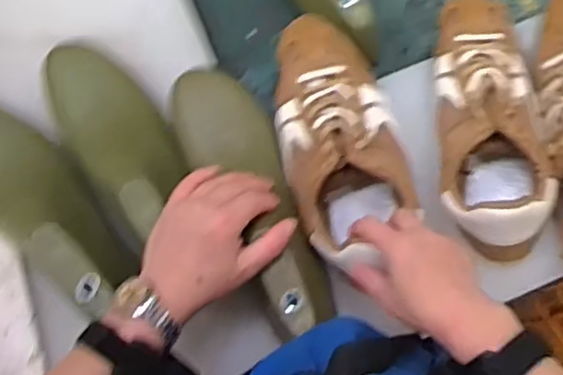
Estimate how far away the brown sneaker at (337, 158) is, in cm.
62.9
